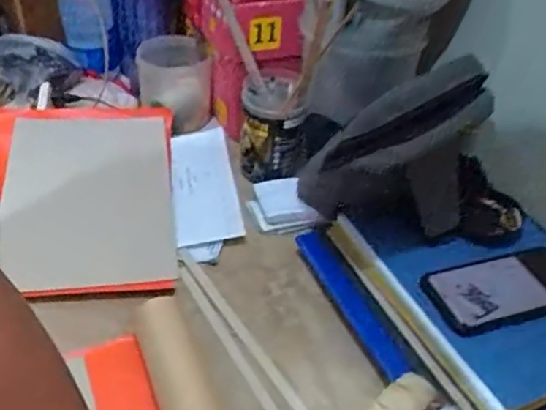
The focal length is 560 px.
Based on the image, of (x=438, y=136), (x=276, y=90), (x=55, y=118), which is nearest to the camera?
(x=438, y=136)

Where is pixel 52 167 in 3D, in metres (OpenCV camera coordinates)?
(-0.316, -0.054, 0.795)

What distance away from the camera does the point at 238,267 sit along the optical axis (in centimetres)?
68.1

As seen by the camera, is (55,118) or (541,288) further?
(55,118)

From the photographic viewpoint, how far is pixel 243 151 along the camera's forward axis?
78.6cm

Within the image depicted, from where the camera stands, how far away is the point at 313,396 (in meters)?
0.553

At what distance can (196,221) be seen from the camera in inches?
28.13

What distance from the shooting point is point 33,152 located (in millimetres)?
804

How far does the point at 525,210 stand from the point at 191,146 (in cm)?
45.1

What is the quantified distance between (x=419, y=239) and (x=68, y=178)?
0.484 meters

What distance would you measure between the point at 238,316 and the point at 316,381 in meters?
0.111

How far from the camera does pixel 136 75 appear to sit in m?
0.915

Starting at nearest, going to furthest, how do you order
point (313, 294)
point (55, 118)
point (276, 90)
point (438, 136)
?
1. point (438, 136)
2. point (313, 294)
3. point (276, 90)
4. point (55, 118)

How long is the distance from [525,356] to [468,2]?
40.6 centimetres

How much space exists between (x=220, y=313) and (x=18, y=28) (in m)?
0.679

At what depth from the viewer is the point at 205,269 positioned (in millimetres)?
672

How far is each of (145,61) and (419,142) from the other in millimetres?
492

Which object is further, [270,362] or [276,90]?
[276,90]

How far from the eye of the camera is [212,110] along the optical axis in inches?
36.23

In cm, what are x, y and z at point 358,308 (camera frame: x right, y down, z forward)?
(9.3, 11.2, 61.4)

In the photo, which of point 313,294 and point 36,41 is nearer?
point 313,294

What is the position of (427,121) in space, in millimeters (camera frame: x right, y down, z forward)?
(152, -82, 559)

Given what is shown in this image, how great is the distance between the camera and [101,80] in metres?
0.948
